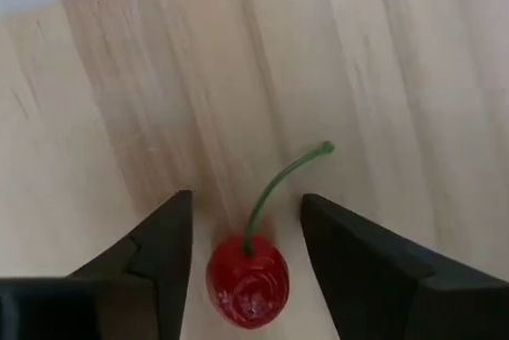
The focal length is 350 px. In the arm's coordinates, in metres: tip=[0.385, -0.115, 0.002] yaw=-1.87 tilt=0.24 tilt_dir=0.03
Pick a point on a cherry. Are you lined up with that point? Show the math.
Cherry: at (246, 279)
Spot straight below the gripper: (244, 205)
Gap right in the image ≈ 0.001 m
Gap up in the image ≈ -0.016 m
Image right, in the arm's axes = (cos(yaw), sin(yaw)) = (cos(-1.87), sin(-1.87)) = (-0.295, -0.956)
Image up, in the arm's axes = (-sin(yaw), cos(yaw)) = (0.956, -0.295)
Move = gap right * image right + gap up * image up = 0.001 * (-0.295, -0.956) + (-0.016) * (0.956, -0.295) = (-0.016, 0.004) m
Goal = tip + move = (0.385, -0.115) + (-0.016, 0.004) = (0.369, -0.111) m
Distance to move = sqrt((-0.016)^2 + 0.004^2) = 0.016 m
Lined up (within 0.02 m)? 0.016 < 0.02, so yes
